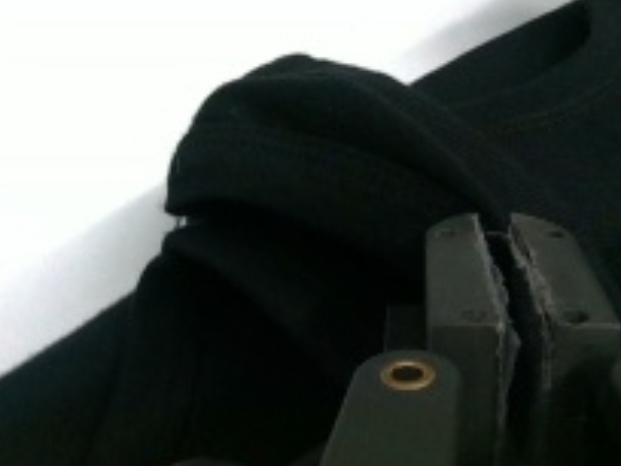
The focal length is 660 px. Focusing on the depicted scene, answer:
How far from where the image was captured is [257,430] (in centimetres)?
13.7

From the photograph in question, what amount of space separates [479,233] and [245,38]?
165 millimetres

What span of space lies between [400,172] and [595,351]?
0.169 feet

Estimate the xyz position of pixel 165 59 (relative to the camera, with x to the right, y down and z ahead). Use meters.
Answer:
(-0.047, -0.059, 0.234)

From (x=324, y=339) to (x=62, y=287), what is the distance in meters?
0.089

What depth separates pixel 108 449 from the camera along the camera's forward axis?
13.1 cm

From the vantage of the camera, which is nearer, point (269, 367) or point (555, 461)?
point (555, 461)

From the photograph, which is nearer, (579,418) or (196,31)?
(579,418)

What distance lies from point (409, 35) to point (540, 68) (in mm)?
52

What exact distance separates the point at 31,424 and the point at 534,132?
125 millimetres

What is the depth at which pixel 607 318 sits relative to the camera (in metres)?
0.076

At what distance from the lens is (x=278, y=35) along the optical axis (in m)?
0.246

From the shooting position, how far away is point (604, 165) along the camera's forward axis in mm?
140

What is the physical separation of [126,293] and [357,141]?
8.9 centimetres

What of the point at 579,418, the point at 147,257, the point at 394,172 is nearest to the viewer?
the point at 579,418

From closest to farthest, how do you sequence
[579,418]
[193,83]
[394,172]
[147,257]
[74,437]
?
[579,418]
[394,172]
[74,437]
[147,257]
[193,83]

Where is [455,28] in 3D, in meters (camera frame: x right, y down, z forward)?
(0.058, -0.082, 0.258)

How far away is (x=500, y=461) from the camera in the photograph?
8.2cm

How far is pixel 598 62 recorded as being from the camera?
168 mm

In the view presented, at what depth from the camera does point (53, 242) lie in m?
0.190

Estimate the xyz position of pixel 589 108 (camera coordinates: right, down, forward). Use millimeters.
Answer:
(70, -32, 157)

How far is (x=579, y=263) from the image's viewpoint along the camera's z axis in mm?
89
